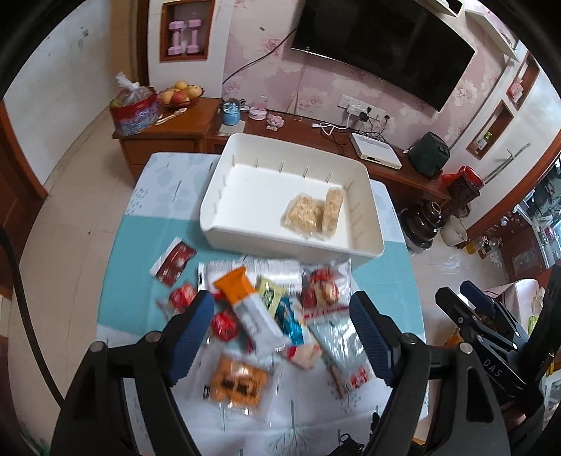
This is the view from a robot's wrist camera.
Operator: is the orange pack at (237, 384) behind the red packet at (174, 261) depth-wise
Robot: No
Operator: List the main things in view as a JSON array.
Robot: ["white bin", "table with patterned cloth", "assorted packets", "wall-mounted TV", "wooden cabinet", "bowl of fruit", "basket", "pink dumbbells", "power strip", "black gripper"]
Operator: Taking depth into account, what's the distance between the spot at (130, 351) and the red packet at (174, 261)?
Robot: Around 300 mm
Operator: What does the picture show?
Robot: A robot gripper is over a cloth-covered table with assorted packets and a white bin, in a room with a wall-mounted TV and wooden cabinets.
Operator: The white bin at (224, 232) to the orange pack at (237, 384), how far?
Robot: Around 221 mm
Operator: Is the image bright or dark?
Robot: The image is bright and evenly lit.
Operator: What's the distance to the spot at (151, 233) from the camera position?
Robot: Around 364 mm
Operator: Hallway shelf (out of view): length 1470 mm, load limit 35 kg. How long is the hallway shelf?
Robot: The hallway shelf is 1470 mm long.
